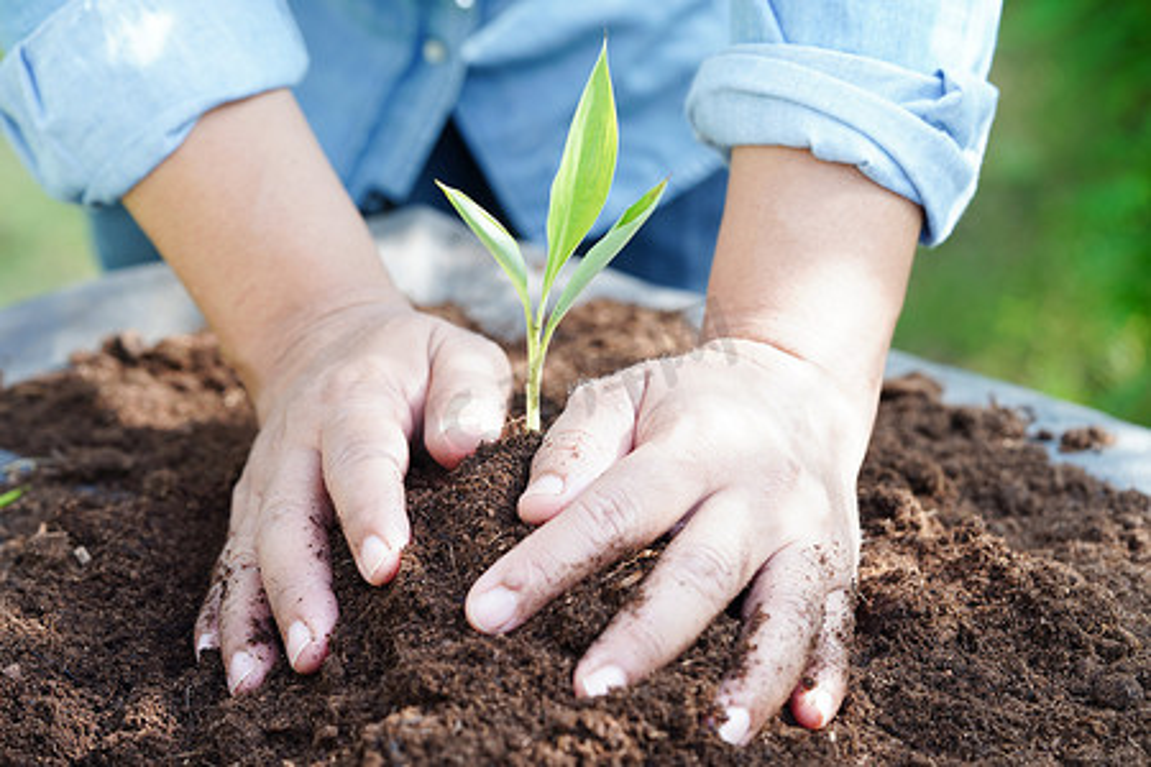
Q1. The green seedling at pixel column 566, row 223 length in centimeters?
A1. 15.5

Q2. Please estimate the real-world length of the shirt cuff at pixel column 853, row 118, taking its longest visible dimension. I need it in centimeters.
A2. 13.4

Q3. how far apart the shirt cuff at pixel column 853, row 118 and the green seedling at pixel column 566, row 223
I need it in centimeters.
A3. 15.1

